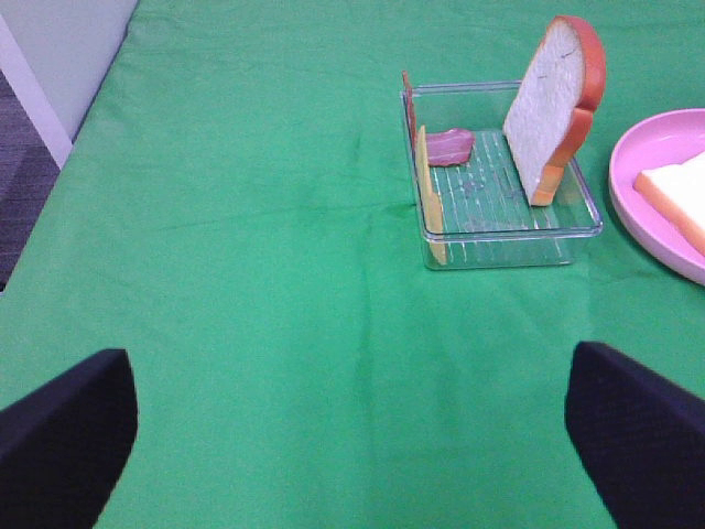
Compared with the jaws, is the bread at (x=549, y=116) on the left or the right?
right
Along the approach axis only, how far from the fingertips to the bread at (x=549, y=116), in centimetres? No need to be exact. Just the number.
35
